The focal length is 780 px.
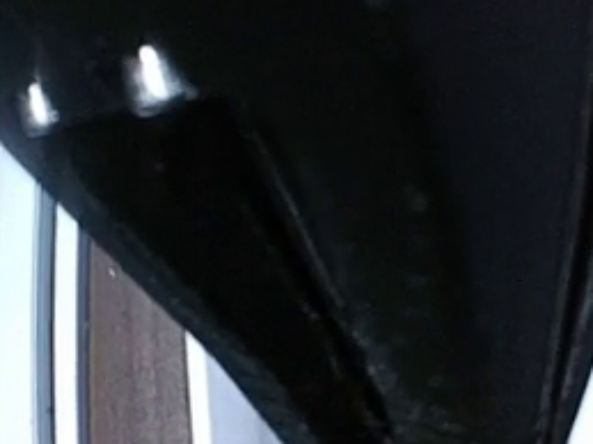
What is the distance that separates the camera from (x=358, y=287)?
47mm

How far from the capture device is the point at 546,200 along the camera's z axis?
45mm

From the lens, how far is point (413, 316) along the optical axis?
0.149 feet

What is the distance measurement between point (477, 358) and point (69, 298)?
235 mm

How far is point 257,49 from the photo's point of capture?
0.036 m

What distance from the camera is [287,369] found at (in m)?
0.063

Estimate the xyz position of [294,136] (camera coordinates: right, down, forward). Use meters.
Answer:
(0.000, -0.004, 0.039)

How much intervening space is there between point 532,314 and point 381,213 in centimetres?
1.6

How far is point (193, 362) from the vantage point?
0.203m

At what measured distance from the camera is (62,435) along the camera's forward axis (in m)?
0.258

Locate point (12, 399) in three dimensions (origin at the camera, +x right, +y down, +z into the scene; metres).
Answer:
(-0.103, 0.065, 0.265)

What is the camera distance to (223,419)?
0.677 ft

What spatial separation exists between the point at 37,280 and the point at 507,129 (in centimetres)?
25.3

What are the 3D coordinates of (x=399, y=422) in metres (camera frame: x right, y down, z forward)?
(0.008, 0.015, 0.057)

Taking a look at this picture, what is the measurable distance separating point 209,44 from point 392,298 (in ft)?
0.060

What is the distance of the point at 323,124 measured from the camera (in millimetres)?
38
